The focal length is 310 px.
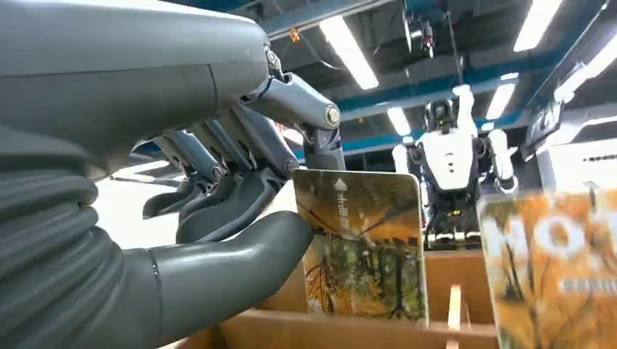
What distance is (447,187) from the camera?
1520 millimetres

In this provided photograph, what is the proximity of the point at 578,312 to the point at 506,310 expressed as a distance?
0.013m

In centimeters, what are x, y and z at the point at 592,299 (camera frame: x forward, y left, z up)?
(6.6, -6.0, -2.7)

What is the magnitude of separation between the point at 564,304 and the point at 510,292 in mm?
10

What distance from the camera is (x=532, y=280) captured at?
0.072m

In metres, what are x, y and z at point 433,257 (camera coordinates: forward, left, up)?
(0.108, -0.042, -0.028)

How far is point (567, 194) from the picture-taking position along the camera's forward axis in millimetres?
69

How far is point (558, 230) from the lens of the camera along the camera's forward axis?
69 millimetres

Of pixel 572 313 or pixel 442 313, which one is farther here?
pixel 442 313

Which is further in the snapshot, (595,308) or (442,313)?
(442,313)

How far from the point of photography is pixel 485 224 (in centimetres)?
7.7

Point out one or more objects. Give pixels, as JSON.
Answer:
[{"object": "card", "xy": [363, 243]}]

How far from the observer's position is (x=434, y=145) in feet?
5.223

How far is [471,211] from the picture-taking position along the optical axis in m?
1.518

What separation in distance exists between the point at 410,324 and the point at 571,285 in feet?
0.132

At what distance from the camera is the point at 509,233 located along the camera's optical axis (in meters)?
0.074

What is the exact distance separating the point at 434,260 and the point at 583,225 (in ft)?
0.155
